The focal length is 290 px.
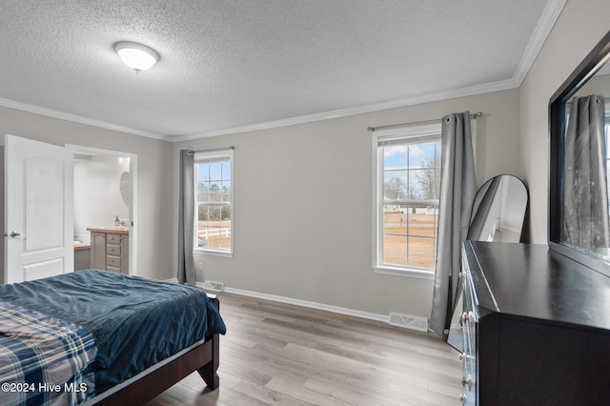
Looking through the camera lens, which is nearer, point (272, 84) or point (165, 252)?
point (272, 84)

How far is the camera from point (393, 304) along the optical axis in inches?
129

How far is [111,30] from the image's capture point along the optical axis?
75.1 inches

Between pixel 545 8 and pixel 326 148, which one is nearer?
pixel 545 8

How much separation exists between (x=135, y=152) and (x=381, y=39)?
157 inches

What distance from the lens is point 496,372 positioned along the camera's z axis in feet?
1.98

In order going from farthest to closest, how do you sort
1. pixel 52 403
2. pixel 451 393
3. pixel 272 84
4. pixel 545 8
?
pixel 272 84 → pixel 451 393 → pixel 545 8 → pixel 52 403

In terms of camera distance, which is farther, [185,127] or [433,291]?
[185,127]

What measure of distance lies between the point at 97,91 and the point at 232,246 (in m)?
2.49

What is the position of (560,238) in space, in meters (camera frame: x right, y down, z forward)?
(1.24, 0.17, 1.42)

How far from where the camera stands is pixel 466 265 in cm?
123

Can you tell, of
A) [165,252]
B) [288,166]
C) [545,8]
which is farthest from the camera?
[165,252]

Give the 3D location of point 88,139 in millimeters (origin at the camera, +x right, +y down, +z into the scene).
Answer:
(-2898, -847, 3904)

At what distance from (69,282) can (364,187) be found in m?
2.94

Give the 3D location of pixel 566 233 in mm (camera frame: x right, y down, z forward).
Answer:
(1215, 139, 1356)

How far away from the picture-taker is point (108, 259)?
4871mm

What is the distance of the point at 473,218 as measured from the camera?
281cm

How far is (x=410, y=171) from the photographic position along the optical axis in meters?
3.27

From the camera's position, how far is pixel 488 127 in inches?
112

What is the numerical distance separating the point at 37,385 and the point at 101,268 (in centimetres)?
438

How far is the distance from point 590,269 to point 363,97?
2.54 m

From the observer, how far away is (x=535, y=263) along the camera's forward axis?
114cm

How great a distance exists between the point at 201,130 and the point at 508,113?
392 centimetres
